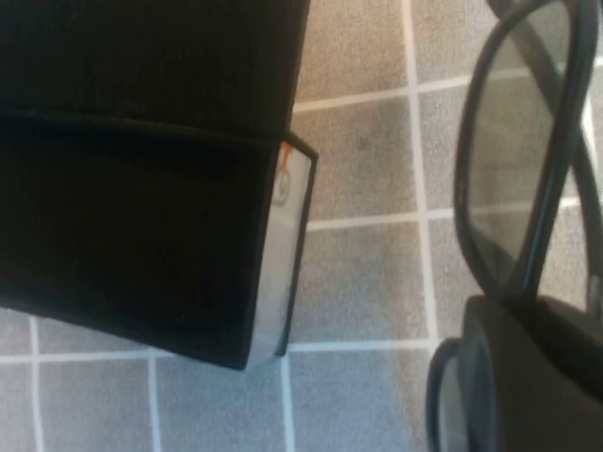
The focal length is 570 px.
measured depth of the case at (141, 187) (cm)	16.4
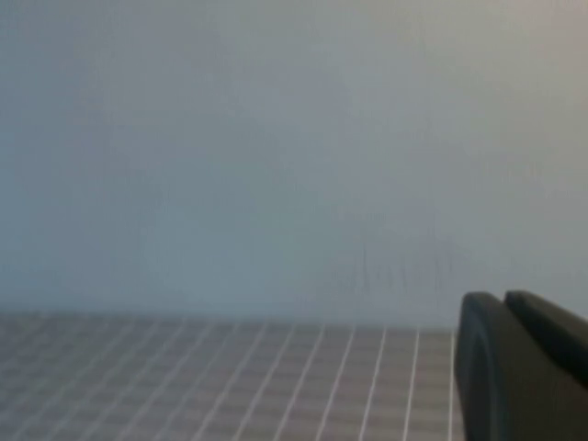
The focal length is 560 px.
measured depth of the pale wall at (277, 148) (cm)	81.2
